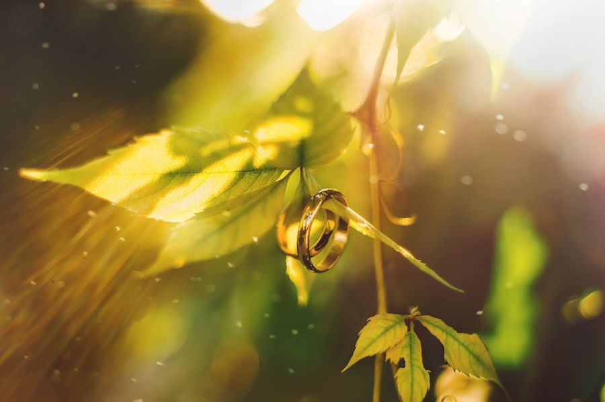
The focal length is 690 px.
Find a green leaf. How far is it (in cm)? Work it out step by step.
Pixel: (173, 173)
Edge pixels: (22, 175), (282, 169)
Size in the image = √((282 − 22)² + (175 − 169)²) = 260 px
Physical size ≈ 6.5 cm
Distance = focal length × physical size ÷ size in the image = 690 × 6.5 ÷ 260 = 17.2 cm
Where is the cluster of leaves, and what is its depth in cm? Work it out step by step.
Pixel: (226, 181)
Edge pixels: (24, 175), (347, 144)
Size in the image = √((347 − 24)² + (175 − 144)²) = 324 px
Physical size ≈ 8.3 cm
Distance = focal length × physical size ÷ size in the image = 690 × 8.3 ÷ 324 = 17.7 cm
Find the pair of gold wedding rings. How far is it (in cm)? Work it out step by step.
Pixel: (324, 240)
Edge pixels: (304, 266), (333, 189)
Size in the image = √((333 − 304)² + (266 − 189)²) = 82 px
Physical size ≈ 2.2 cm
Distance = focal length × physical size ÷ size in the image = 690 × 2.2 ÷ 82 = 18.5 cm
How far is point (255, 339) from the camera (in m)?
0.200
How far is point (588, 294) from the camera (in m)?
0.225
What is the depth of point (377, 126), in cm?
20.2
